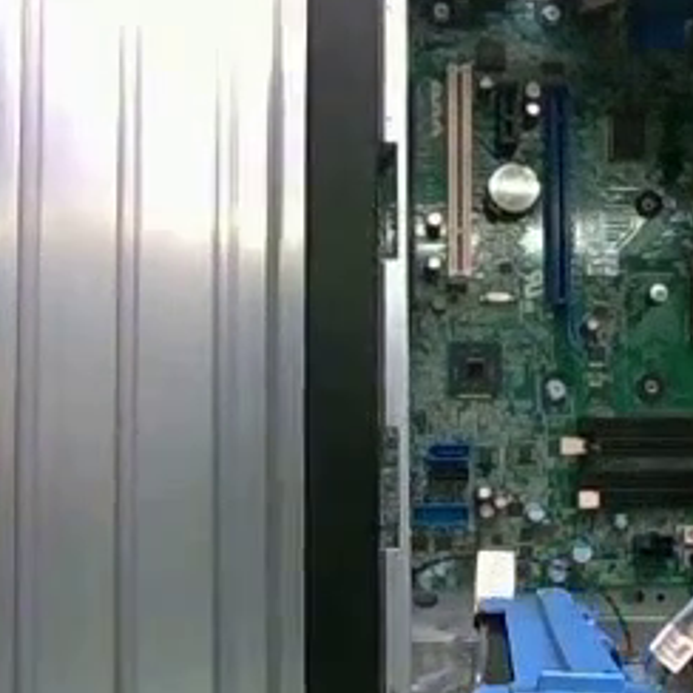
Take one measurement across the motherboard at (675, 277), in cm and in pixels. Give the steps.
True size ≈ 22.4 cm
Opposite edges: (675, 44), (675, 583)
Apparent size = 583 - 44 = 539 px
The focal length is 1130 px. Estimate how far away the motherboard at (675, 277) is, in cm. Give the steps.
Distance = focal length * true size / apparent size = 1130 * 22.4 / 539 = 47.0 cm
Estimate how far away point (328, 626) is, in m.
0.286
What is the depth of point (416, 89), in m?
0.454
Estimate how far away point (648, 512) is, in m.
0.452
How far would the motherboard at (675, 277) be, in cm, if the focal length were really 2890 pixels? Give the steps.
Distance = focal length * true size / apparent size = 2890 * 22.4 / 539 = 120.1 cm
